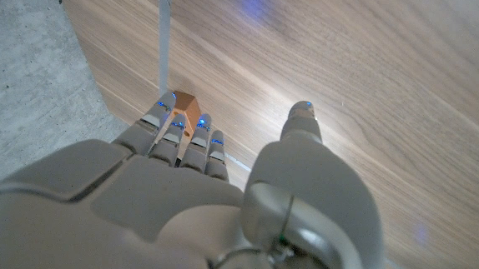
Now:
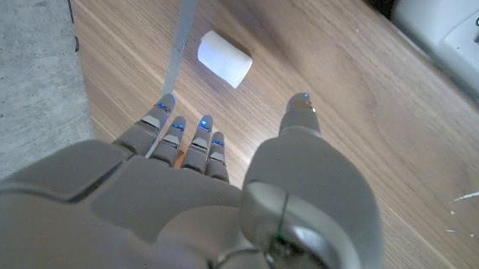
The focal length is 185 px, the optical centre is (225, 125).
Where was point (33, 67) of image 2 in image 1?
[21, 26]
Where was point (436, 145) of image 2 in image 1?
out of view
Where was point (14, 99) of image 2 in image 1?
[13, 67]
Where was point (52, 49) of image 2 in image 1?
[34, 2]
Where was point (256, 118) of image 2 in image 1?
[273, 23]
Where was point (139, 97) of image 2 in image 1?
[138, 43]
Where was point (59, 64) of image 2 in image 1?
[47, 22]
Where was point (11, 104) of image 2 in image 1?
[12, 73]
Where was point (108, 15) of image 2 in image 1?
out of view
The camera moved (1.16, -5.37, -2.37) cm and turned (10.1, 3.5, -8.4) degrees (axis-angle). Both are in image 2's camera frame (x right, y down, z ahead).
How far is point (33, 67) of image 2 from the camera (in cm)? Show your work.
Same point in image 1: (21, 26)
Lens distortion: small, but non-square pixels can throw off triangulation
Estimated depth ≈ 36.9 cm
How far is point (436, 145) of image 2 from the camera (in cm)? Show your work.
Same point in image 1: out of view, so can't triangulate
Estimated depth ≈ 16.5 cm
